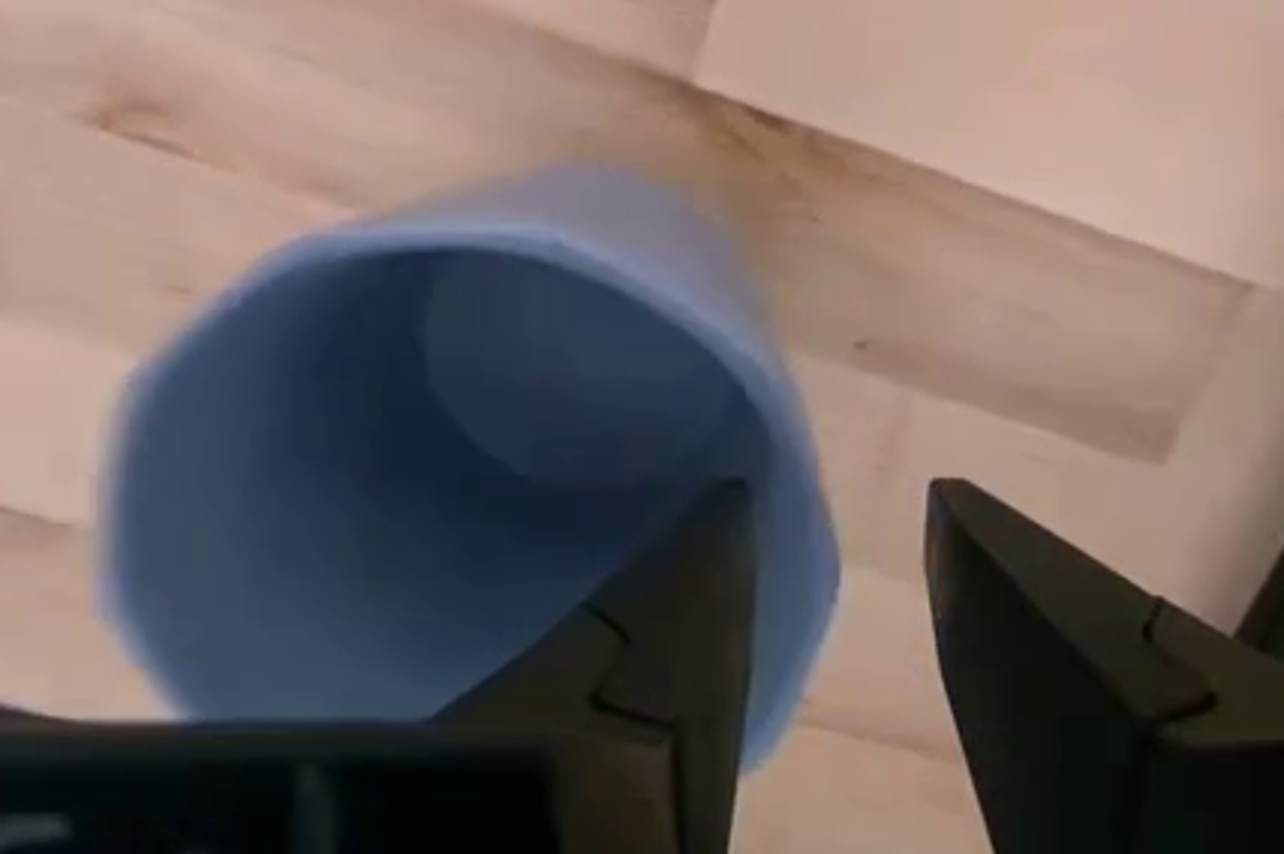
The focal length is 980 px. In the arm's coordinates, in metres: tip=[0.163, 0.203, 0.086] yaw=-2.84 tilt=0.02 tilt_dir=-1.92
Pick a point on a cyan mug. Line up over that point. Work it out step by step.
Cyan mug: pixel (431, 422)
Going straight down, the gripper lands at: (807, 273)
Error right in the picture: about -0.078 m
Error up in the picture: about -0.029 m
Picture right, in the arm's axes = (cos(yaw), sin(yaw)) = (cos(-2.84), sin(-2.84)) = (-0.955, -0.297)
Picture up, in the arm's axes = (-sin(yaw), cos(yaw)) = (0.297, -0.955)
Move = error right * picture right + error up * picture up = -0.078 * (-0.955, -0.297) + (-0.029) * (0.297, -0.955) = (0.066, 0.051) m
Target = tip + move = (0.163, 0.203) + (0.066, 0.051) = (0.229, 0.254) m
Distance to move = sqrt(0.066^2 + 0.051^2) = 0.083 m
Already lined up (within 0.02 m)? 0.083 >= 0.02, so no
